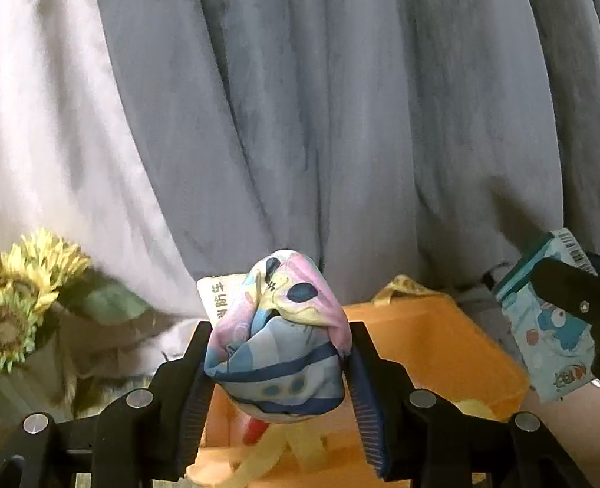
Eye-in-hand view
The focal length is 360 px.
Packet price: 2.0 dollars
Query: depth check: the point near 27,390 vs the point near 544,351, which is farther
Result: point near 27,390
Query: Hey, which is nearer the camera, the point at 193,289 or the point at 207,93?
Result: point at 207,93
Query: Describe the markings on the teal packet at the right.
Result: It has a blue cartoon character on the front and a barcode near its top edge.
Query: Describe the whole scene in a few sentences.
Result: A black two-fingered gripper holds a bundled, colorful piece of fabric in front of an open orange box. Yellow flowers stand on the left, and a teal packet is held by another dark gripper on the right. Grey and pale curtains hang across the background.
Query: Check which of the point at 481,377 and the orange crate near 456,357 is farther from the camera.
Result: orange crate near 456,357
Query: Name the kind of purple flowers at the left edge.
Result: The flowers at the left edge are yellow, not purple, and look like sunflowers.
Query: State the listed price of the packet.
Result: 2.0 dollars
